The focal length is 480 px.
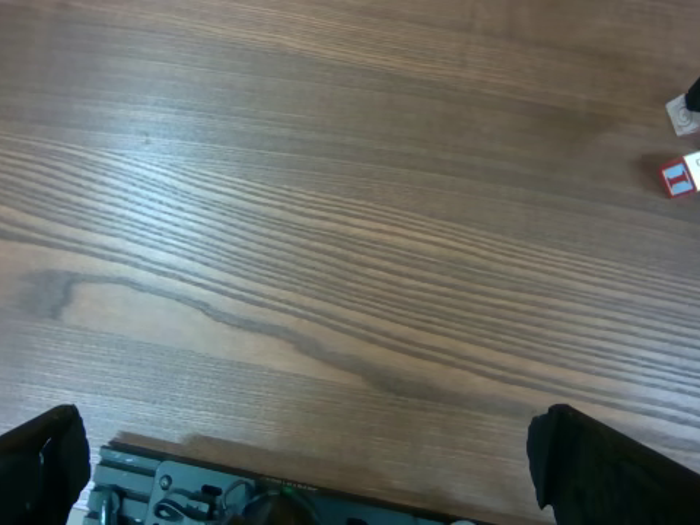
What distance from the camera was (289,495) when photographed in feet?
1.13

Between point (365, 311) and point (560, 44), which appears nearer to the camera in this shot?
point (365, 311)

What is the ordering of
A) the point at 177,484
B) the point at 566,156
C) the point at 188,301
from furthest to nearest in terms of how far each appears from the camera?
the point at 566,156, the point at 188,301, the point at 177,484

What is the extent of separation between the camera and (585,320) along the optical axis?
15.84 inches

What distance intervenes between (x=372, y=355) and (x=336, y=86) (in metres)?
0.23

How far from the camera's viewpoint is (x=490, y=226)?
40.8 centimetres

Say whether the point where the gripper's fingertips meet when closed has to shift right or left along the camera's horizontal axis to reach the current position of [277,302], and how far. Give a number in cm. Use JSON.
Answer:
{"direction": "left", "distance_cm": 5.3}

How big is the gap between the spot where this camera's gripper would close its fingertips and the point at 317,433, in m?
0.31

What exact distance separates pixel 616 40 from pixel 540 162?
5.26 inches

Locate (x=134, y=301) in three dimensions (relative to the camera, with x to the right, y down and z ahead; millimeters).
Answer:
(-181, 33, 386)

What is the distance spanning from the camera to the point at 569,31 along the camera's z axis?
431 millimetres

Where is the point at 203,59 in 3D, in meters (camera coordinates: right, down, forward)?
(-0.131, -0.181, 0.412)

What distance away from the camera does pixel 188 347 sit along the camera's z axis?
38.4 centimetres

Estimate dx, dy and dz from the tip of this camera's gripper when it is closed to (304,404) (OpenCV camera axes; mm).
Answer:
(-30, 82, 288)

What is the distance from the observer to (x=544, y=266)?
40.6cm

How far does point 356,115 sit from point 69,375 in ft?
1.07

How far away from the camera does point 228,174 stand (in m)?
0.40

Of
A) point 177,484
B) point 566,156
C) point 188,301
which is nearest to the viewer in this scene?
point 177,484

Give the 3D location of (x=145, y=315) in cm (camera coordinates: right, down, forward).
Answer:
(-17.2, 4.5, 38.5)

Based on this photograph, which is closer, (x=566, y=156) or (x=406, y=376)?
(x=406, y=376)

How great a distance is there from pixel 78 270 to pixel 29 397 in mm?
112

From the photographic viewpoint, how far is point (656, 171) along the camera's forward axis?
16.54 inches

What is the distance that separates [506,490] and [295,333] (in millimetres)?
210

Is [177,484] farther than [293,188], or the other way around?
[293,188]

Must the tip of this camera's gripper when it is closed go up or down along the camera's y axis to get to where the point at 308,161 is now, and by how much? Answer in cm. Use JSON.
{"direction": "up", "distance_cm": 12.1}

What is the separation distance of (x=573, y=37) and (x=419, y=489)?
1.342 ft

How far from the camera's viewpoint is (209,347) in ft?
1.26
